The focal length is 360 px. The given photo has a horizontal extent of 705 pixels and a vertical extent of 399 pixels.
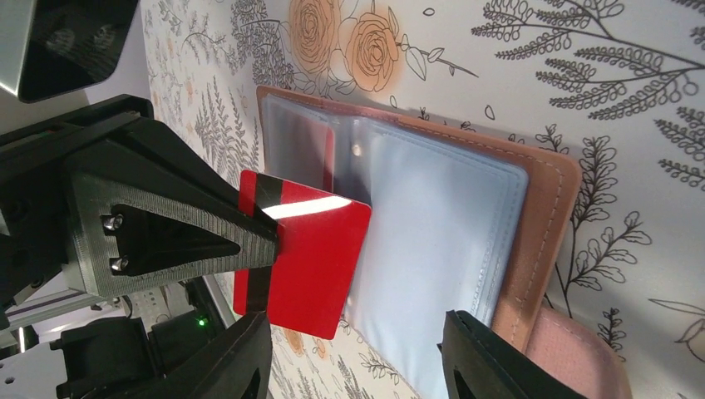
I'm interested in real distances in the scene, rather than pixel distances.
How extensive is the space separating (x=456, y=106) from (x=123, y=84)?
20.76 inches

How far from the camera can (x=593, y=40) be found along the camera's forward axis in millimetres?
74

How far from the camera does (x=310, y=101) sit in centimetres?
15.3

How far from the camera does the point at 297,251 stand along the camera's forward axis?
154mm

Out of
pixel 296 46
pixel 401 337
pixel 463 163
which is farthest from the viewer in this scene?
pixel 296 46

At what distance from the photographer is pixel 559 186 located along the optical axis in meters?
0.085

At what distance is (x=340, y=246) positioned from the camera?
14.9 cm

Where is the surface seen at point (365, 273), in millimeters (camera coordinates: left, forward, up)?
(-5, 151, -30)

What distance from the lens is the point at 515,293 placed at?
9.7cm

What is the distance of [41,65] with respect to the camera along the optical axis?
11.0 cm

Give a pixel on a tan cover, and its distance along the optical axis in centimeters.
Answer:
[541, 216], 8.9 centimeters

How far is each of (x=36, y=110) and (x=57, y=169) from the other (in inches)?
1.34

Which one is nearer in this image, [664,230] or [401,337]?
[664,230]

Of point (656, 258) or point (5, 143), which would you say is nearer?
point (656, 258)

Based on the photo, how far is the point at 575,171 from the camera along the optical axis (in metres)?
0.082

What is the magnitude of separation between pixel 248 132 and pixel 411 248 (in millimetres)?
154

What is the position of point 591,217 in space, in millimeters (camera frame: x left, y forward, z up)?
(-55, 82, -3)

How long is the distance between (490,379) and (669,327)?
4.4cm
